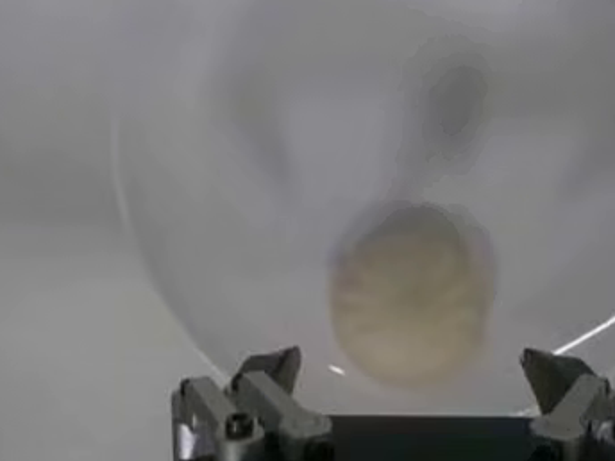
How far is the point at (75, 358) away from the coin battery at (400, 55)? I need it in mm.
Coin battery not found
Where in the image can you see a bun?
(412, 293)
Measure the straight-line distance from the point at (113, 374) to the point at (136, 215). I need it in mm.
86 millimeters
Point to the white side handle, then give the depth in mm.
No white side handle in this image
